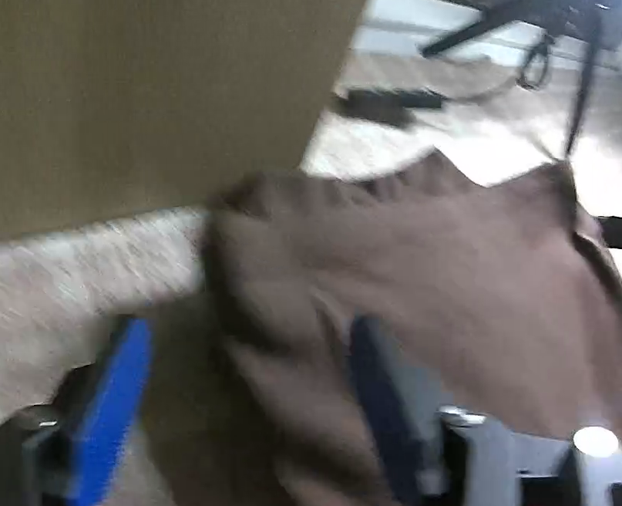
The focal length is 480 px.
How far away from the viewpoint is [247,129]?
16.8 centimetres

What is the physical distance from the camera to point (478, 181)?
0.28 metres

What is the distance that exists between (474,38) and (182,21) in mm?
296

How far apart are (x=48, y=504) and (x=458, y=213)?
0.23 metres

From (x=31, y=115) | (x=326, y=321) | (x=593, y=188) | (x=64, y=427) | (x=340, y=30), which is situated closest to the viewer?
(x=64, y=427)

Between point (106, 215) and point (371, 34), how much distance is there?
0.22m

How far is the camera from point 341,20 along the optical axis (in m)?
0.14

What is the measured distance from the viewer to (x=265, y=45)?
13.8cm

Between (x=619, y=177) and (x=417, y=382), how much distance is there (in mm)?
414

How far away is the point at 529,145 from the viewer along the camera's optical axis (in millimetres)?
331

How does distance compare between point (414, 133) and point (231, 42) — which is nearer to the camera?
point (231, 42)

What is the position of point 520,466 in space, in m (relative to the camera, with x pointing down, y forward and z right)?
(0.039, 0.074, 0.039)

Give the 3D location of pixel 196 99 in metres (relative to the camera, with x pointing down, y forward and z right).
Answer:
(-0.049, 0.144, -0.036)

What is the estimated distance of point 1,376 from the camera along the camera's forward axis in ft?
0.47

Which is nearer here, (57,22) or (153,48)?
(57,22)

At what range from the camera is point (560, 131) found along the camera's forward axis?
36.5cm

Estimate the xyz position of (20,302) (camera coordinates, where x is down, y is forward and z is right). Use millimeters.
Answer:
(22, 156, -109)

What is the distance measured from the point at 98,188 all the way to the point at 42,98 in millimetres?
48

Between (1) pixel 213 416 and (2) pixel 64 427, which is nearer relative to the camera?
(2) pixel 64 427

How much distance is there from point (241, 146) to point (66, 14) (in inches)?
3.40

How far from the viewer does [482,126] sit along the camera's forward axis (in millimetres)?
313

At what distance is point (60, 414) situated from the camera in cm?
7.6

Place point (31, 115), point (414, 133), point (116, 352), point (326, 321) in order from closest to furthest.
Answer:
1. point (116, 352)
2. point (31, 115)
3. point (326, 321)
4. point (414, 133)
